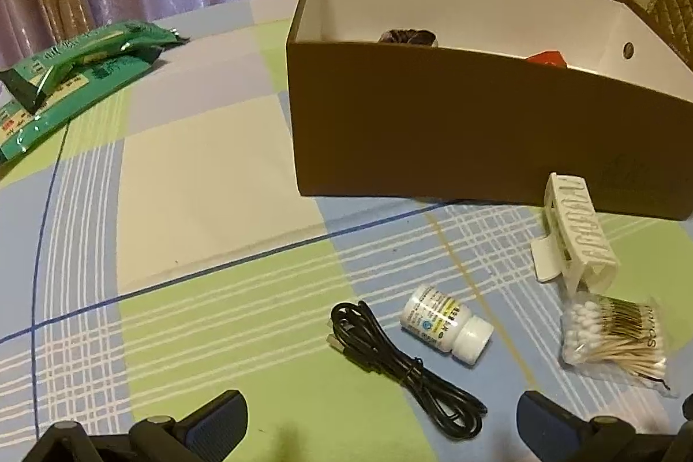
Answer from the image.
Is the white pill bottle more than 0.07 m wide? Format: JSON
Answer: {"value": false}
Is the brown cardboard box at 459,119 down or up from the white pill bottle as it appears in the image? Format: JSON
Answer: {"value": "up"}
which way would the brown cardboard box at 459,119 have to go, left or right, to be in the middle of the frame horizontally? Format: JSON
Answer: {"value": "left"}
